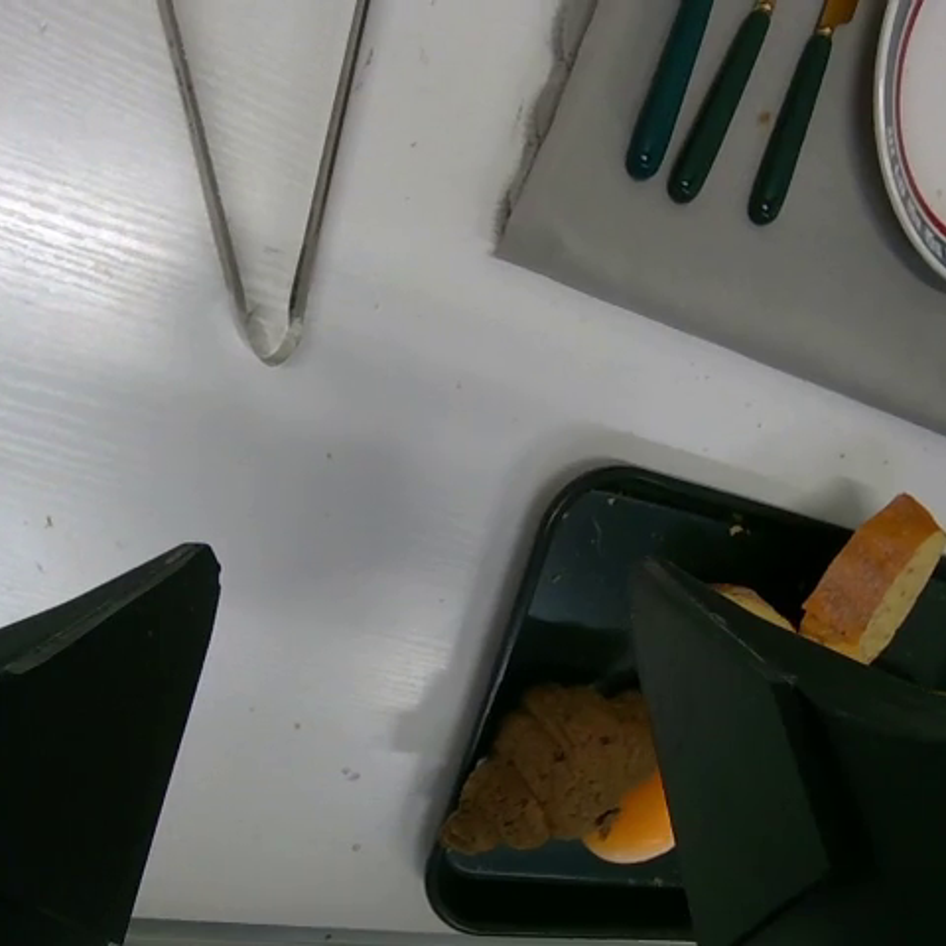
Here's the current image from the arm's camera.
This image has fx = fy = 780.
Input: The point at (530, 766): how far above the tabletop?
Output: Approximately 5.0 cm.
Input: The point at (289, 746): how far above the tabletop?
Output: Approximately 0.0 cm.
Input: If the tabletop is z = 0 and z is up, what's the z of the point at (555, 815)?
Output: Approximately 5.4 cm.
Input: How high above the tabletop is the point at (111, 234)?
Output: Approximately 0.0 cm.
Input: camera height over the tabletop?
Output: Approximately 31.1 cm.
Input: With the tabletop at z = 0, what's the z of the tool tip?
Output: Approximately 17.5 cm.
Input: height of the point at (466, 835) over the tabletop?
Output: Approximately 4.8 cm.
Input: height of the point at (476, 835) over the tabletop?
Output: Approximately 5.0 cm.
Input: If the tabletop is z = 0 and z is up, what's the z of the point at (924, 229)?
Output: Approximately 2.2 cm.
